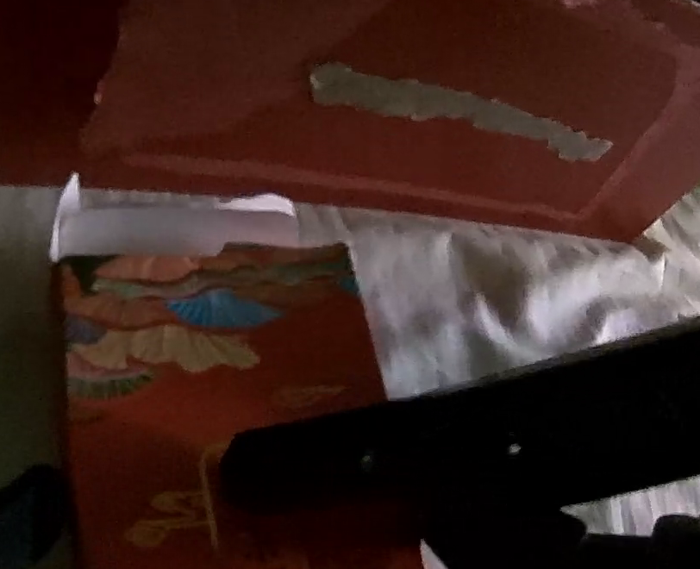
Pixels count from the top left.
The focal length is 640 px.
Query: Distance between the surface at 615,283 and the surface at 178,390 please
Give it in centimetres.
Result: 20.9
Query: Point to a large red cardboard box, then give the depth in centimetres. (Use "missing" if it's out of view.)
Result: 361,31, 17.4 cm
